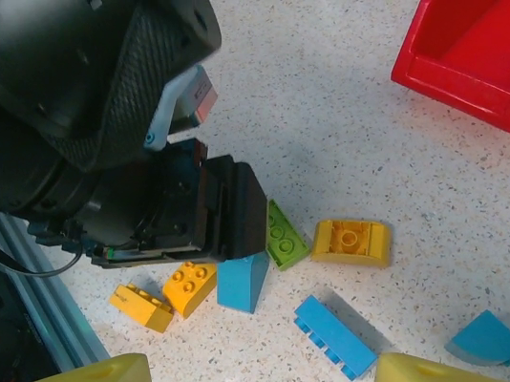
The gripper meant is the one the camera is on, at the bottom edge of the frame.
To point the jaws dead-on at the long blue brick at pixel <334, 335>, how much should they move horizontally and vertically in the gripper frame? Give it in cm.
5.3 to the right / 11.0 down
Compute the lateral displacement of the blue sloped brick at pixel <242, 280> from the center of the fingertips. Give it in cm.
1.4 to the left
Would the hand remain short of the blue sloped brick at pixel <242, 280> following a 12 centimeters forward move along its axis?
Yes.
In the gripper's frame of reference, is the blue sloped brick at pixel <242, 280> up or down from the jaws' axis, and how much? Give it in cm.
9.8 down
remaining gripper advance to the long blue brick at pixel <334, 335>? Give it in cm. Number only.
13.7
